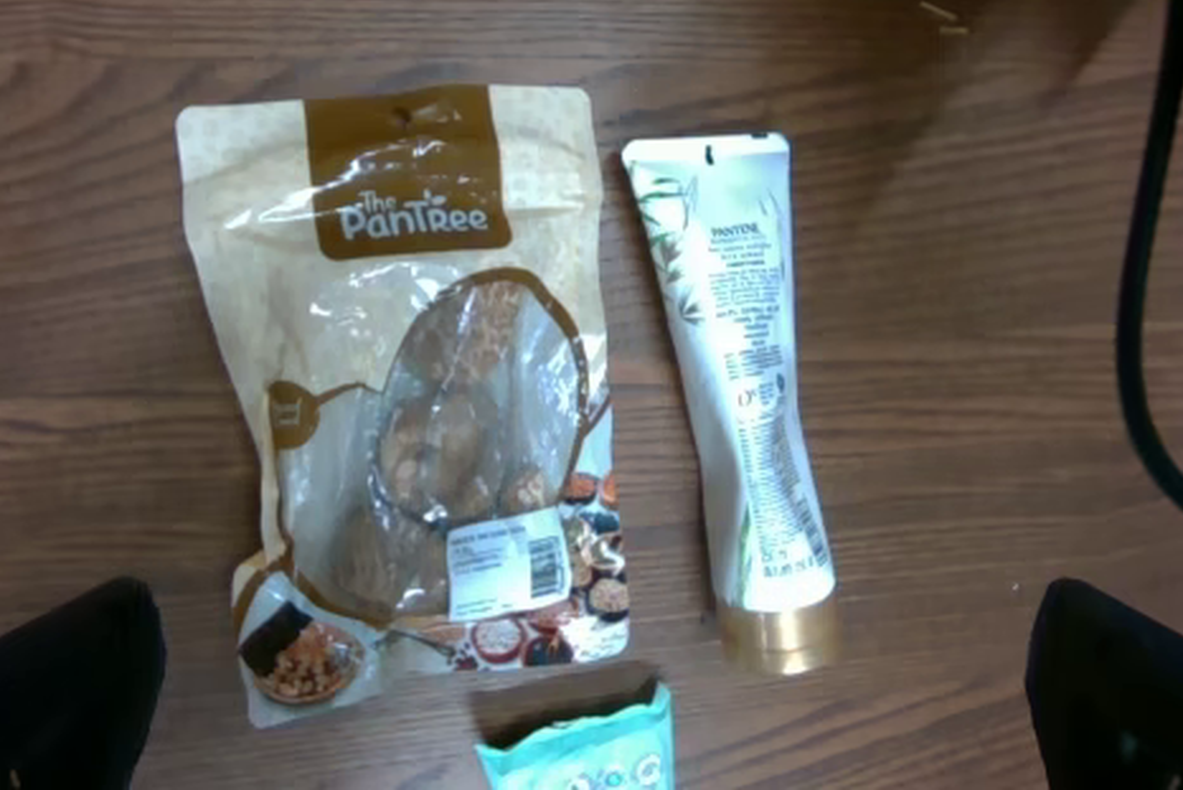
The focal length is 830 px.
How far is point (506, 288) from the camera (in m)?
0.311
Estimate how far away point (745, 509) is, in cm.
30.7
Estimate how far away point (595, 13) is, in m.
0.337
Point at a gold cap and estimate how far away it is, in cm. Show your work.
Location: (778, 641)
Opposite edges: (721, 641), (837, 633)
Size in pixels = sqrt((837 - 721)^2 + (641 - 633)^2) = 116 px
Actual size: about 4.5 cm
Depth = focal length * actual size / size in pixels = 830 * 4.5 / 116 = 32.2 cm
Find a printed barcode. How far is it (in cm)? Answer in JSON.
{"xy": [547, 585], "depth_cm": 32.1}
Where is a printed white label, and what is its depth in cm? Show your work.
Location: (508, 552)
Opposite edges: (450, 576), (567, 553)
Size in pixels = sqrt((567 - 450)^2 + (576 - 553)^2) = 119 px
Actual size: about 4.6 cm
Depth = focal length * actual size / size in pixels = 830 * 4.6 / 119 = 32.1 cm
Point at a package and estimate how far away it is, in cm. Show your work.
Location: (394, 214)
Opposite edges: (384, 96), (433, 671)
Size in pixels = sqrt((433 - 384)^2 + (671 - 96)^2) = 577 px
Actual size: about 21.7 cm
Depth = focal length * actual size / size in pixels = 830 * 21.7 / 577 = 31.2 cm
